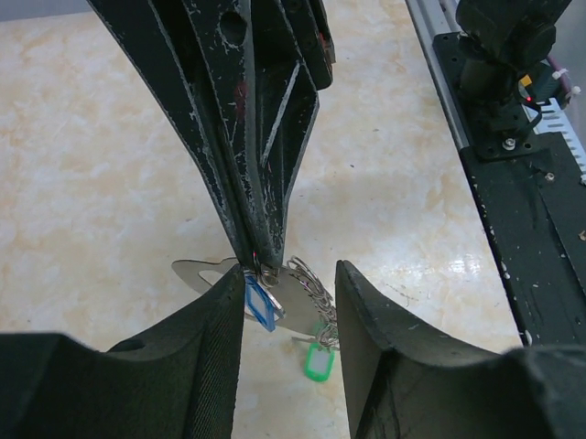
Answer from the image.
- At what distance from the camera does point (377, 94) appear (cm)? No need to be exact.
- 49 cm
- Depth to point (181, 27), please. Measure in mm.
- 119 mm
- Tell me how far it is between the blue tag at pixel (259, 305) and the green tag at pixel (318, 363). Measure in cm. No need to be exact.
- 21 cm
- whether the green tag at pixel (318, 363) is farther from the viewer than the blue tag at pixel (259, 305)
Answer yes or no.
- yes
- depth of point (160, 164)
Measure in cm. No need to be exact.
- 46 cm
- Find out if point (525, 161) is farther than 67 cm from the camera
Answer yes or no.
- no
